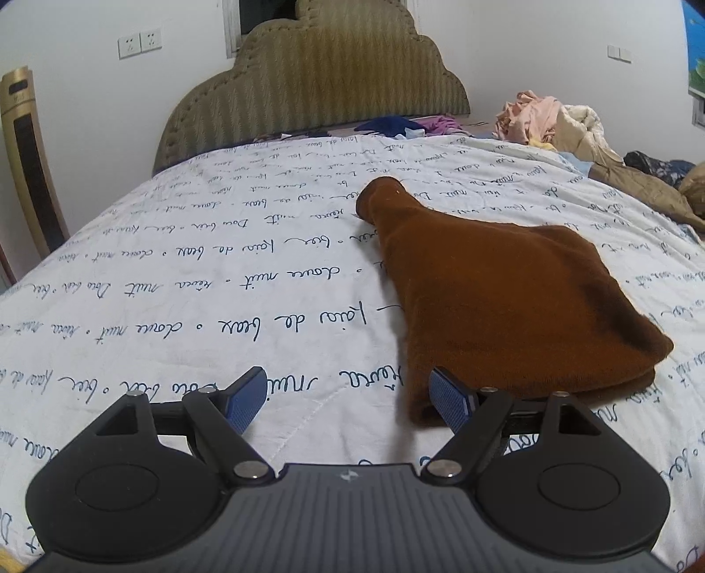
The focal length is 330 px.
Does the spot at pixel x=274, y=378 lie beyond 14 inches of the camera?
Answer: no
Compare the depth of the spot at pixel x=300, y=530 and the spot at pixel x=243, y=265; which is closer to the camera?
Answer: the spot at pixel x=300, y=530
In this picture, how far from the camera is the olive scalloped padded headboard seen at x=313, y=84 in inches? Write "unknown" for anything that's not in the picture.
Answer: roughly 50.5 inches
Where in the image can you see a small rust-brown fleece garment? Write "unknown" for anything that's not in the picture.
Answer: x=507, y=300
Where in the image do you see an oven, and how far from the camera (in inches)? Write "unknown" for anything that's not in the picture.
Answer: unknown
